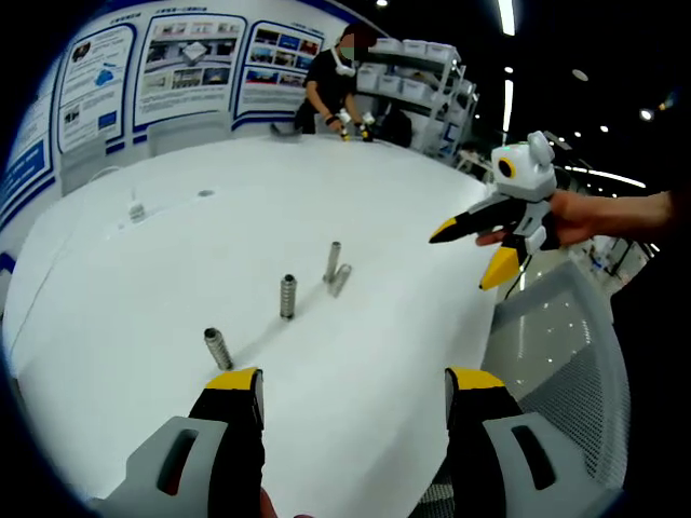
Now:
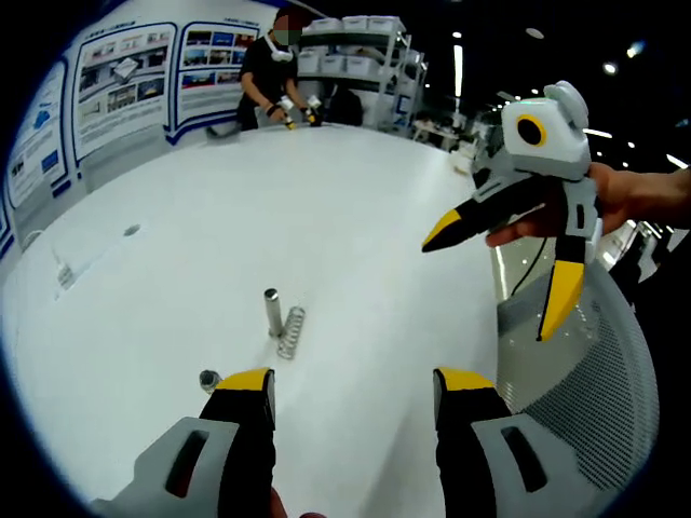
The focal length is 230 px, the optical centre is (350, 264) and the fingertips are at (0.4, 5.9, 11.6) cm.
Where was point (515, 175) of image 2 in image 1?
[499, 197]
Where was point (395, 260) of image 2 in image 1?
[412, 264]
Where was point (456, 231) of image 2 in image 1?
[452, 232]
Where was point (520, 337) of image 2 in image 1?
[509, 333]
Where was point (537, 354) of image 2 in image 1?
[526, 353]
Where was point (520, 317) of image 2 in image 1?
[511, 317]
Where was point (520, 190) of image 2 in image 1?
[501, 207]
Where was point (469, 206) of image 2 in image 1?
[463, 216]
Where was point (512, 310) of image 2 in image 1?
[505, 311]
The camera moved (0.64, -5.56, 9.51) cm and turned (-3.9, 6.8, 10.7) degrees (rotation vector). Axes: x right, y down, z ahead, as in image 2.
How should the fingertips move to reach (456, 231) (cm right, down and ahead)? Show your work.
Match in image 1: (452, 232)
Lens distortion: too large to triangulate
Depth by eye ≈ 18.8 cm
Right of the camera ≈ 9.4 cm
Down from the camera ≈ -3.0 cm
From the fingertips = (right, down, depth) − fingertips = (9.4, -3.0, 18.8) − (0.4, 5.9, 11.6) = (9.0, -8.9, 7.2) cm
Between the fingers? no
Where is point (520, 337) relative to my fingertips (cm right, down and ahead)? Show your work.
Match in image 1: (509, 333)
Lens distortion: too large to triangulate
Depth by eye ≈ 23.1 cm
Right of the camera ≈ 22.6 cm
Down from the camera ≈ 9.6 cm
From the fingertips = (right, down, depth) − fingertips = (22.6, 9.6, 23.1) − (0.4, 5.9, 11.6) = (22.2, 3.7, 11.5) cm
Between the fingers? no
